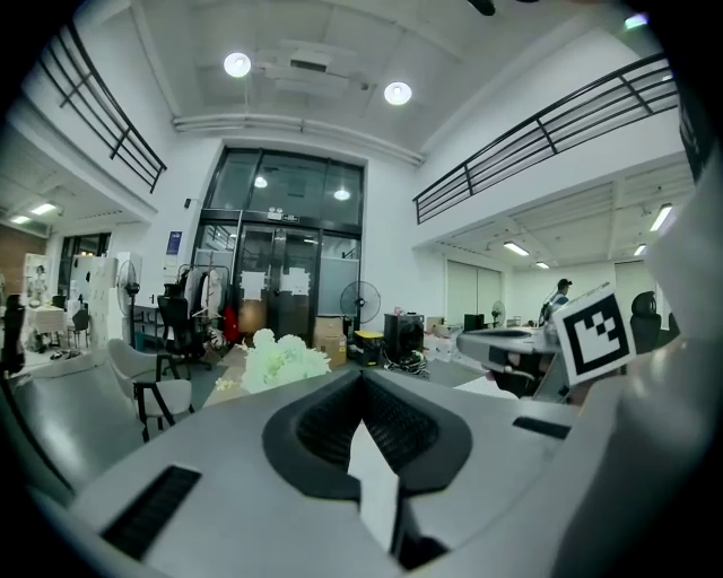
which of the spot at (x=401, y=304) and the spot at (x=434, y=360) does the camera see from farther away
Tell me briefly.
Farther: the spot at (x=401, y=304)

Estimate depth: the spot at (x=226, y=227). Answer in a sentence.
The camera is 3.35 m from the spot at (x=226, y=227).

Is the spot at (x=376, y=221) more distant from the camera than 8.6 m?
Nope

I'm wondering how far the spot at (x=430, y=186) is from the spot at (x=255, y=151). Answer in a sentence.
It comes to 4.97 m.

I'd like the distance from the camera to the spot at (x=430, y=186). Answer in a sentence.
The camera is 4.05 m from the spot at (x=430, y=186).

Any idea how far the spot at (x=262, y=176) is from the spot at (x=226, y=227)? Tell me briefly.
Best guess: 1.65 m.

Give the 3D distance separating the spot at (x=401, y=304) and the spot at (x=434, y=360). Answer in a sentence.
It's about 1.63 m.

